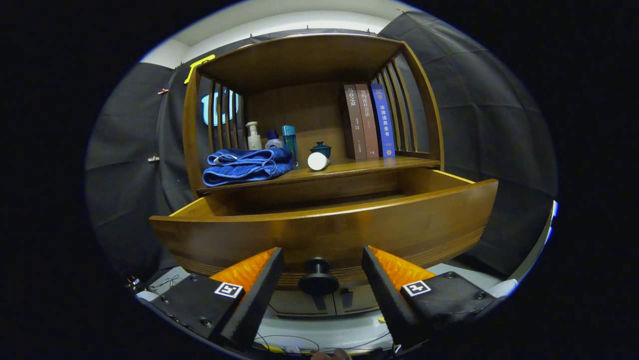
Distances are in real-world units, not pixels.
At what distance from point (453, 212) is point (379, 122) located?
1.211 ft

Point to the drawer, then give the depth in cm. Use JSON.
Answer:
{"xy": [324, 227], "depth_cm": 14.3}

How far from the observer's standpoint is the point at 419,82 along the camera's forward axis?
0.781 feet

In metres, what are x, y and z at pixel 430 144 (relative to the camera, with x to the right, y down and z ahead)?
(0.232, -0.104, 0.288)

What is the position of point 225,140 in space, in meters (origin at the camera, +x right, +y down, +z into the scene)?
(-0.301, -0.161, 0.420)

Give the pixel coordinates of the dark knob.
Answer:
(318, 277)

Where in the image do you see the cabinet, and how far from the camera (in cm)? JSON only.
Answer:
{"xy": [312, 65], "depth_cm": 37.1}

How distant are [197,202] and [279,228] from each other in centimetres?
23.1

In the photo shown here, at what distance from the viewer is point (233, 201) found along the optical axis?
385mm

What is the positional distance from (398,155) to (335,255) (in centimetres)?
41.4

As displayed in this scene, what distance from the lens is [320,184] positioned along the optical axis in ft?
1.36

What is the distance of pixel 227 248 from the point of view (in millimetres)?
148

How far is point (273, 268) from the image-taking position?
0.11 metres

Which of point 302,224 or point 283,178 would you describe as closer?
point 302,224

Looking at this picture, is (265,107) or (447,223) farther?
(265,107)

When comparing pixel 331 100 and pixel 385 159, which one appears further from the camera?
pixel 331 100

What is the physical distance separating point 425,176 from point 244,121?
641 mm

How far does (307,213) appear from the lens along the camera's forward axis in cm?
14.3

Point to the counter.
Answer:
(379, 164)

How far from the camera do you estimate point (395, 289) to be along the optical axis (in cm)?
6.8

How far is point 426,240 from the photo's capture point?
151mm
